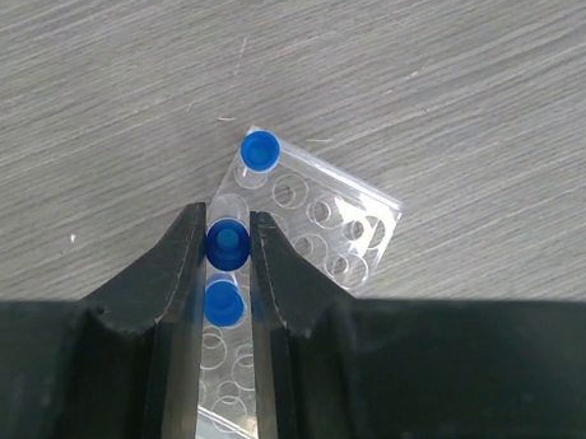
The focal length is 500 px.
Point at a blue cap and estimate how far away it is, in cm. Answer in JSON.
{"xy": [261, 146], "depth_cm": 16.2}
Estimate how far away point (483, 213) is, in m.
0.25
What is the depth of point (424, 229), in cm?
24.5
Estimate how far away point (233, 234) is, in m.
0.12
